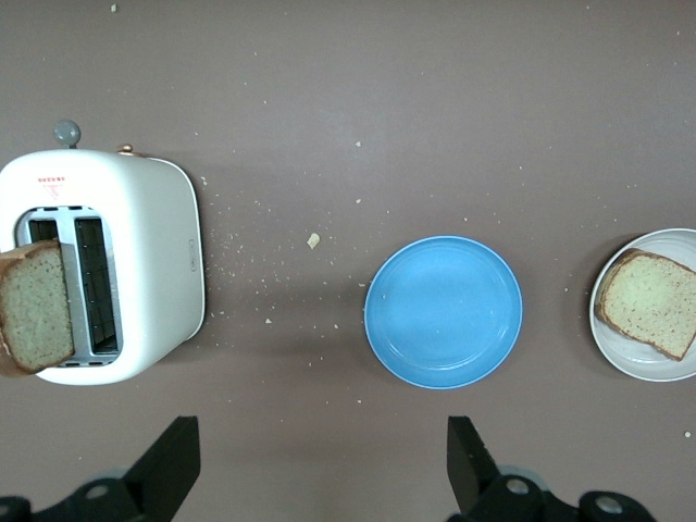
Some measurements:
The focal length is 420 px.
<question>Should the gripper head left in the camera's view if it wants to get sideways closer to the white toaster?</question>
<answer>Yes.</answer>
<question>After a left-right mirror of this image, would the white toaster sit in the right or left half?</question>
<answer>Right.</answer>
